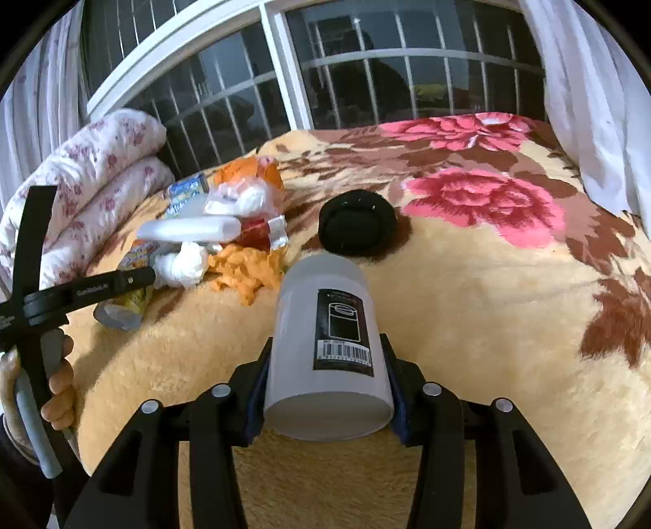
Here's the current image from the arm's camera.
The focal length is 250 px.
Query: Measure how far the spot at pixel <504, 214> and the spot at pixel <311, 241> are from each other.
1. 10.6 cm
2. 20.1 cm
Result: 2. 20.1 cm
Query: How much more remote from the camera is the spot at pixel <504, 214> than the spot at pixel <216, 322>?
1. 3.7 cm
2. 1.8 cm
Result: 1. 3.7 cm
Query: I want to know how far the spot at pixel <309, 289> is from the camera.
1. 2.4 cm
2. 5.0 cm
3. 21.8 cm
4. 10.4 cm
Result: 4. 10.4 cm
